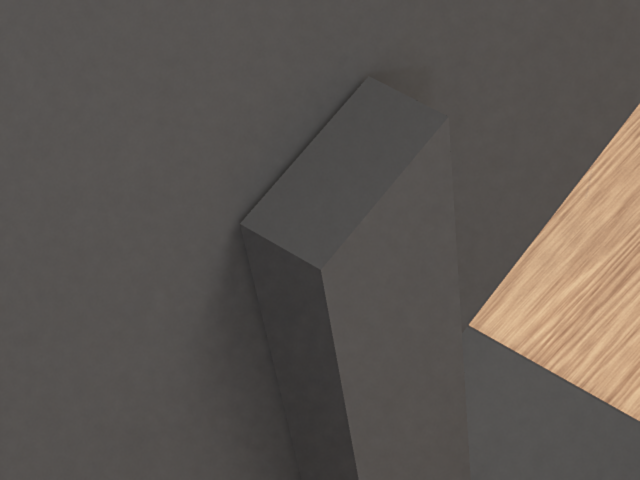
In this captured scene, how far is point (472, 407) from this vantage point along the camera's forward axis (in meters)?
0.705

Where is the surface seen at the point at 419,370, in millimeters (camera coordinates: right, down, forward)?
(29, 39, 520)

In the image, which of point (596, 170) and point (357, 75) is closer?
point (357, 75)

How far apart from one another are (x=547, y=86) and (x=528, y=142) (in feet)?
0.069

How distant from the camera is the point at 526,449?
2.271ft

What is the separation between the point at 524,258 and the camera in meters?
0.753

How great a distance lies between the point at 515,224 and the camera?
0.616m

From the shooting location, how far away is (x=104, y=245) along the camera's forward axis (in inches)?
15.31

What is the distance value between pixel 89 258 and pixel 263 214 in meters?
0.063

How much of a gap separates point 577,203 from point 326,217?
35.0 centimetres

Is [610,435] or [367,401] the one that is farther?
[610,435]

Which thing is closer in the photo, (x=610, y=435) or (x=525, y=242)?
(x=525, y=242)

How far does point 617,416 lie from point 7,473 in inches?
13.83

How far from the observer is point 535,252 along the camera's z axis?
0.754 metres

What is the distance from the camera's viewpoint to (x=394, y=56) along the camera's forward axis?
1.538 ft

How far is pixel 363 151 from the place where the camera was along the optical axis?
44.4cm

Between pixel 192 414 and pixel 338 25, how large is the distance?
0.112 metres

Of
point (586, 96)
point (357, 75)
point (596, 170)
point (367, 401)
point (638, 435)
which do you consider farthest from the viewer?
point (596, 170)

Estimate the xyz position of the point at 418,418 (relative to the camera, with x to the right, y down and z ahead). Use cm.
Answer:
(3.0, 5.5, 54.1)

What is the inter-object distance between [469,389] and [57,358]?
338mm

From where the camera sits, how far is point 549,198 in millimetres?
635

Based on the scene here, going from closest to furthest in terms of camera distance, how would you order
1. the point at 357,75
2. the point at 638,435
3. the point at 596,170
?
the point at 357,75, the point at 638,435, the point at 596,170

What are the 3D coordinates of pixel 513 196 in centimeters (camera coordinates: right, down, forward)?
(6.6, -1.5, 60.1)
